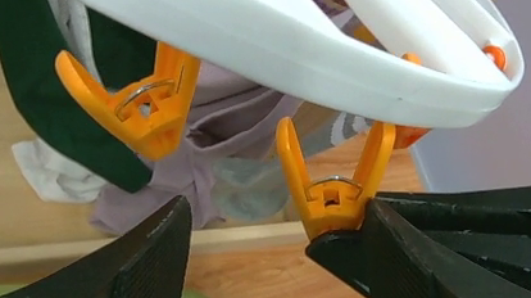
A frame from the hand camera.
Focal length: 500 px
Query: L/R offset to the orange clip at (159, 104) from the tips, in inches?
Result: Close to 1.2 inches left.
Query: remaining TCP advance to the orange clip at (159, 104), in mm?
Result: The orange clip at (159, 104): 9 millimeters.
